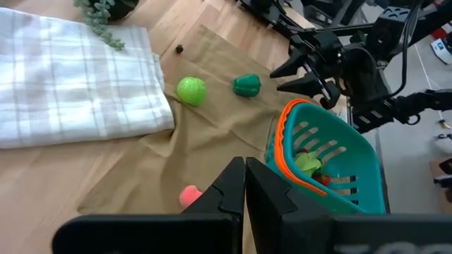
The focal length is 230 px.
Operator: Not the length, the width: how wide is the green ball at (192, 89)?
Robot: The green ball at (192, 89): about 49 mm.
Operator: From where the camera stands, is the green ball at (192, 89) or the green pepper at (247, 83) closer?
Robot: The nearer one is the green ball.
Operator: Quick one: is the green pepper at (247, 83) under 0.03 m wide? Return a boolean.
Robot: False
